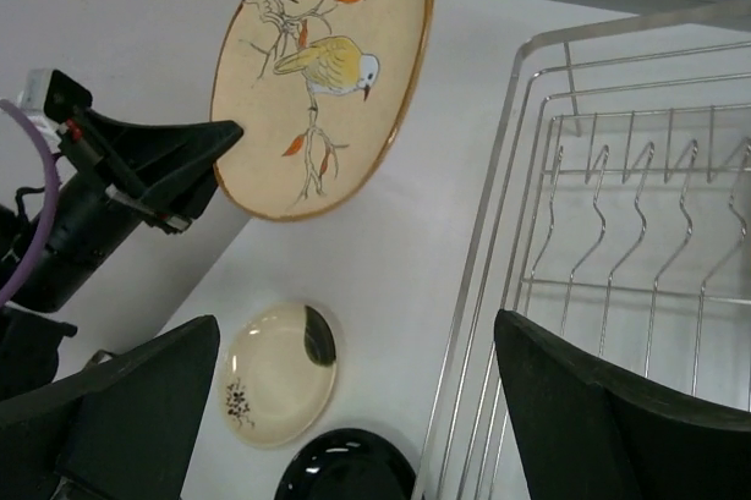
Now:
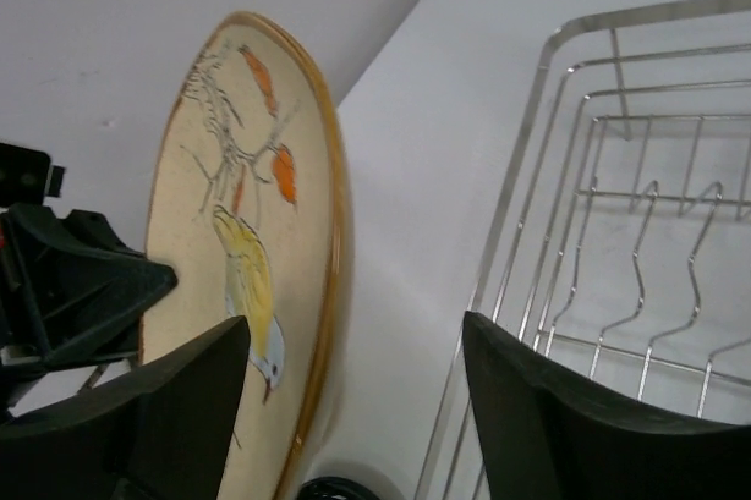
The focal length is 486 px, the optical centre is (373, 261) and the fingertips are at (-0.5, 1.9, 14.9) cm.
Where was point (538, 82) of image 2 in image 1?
[511, 87]
